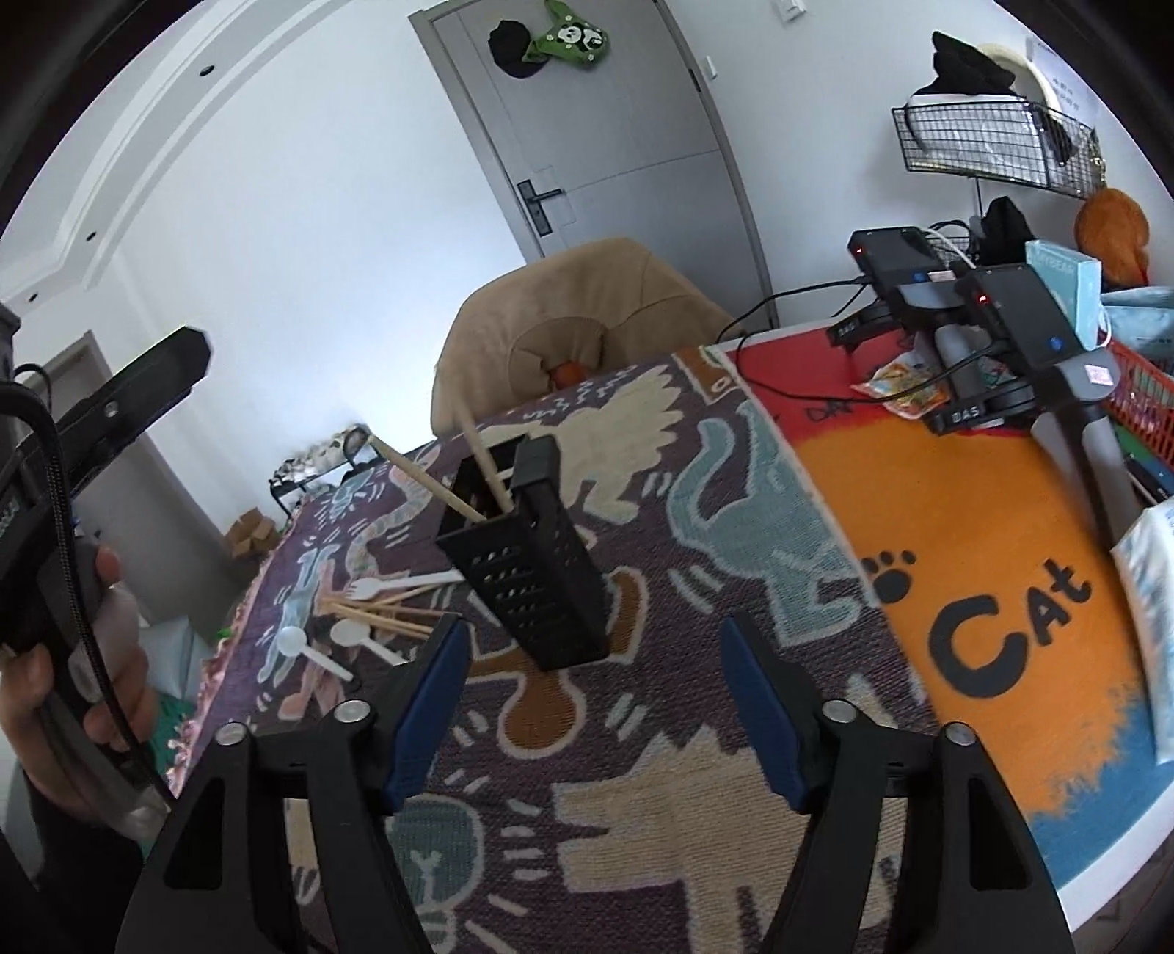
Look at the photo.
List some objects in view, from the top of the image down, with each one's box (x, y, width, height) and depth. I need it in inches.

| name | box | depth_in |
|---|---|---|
| brown chair | [431, 238, 300, 198] | 26.2 |
| black utensil holder | [436, 435, 174, 236] | 8.4 |
| cardboard box | [225, 509, 55, 50] | 84.9 |
| white plastic spoon | [330, 619, 77, 47] | 14.0 |
| white plastic spoon | [276, 626, 78, 56] | 14.8 |

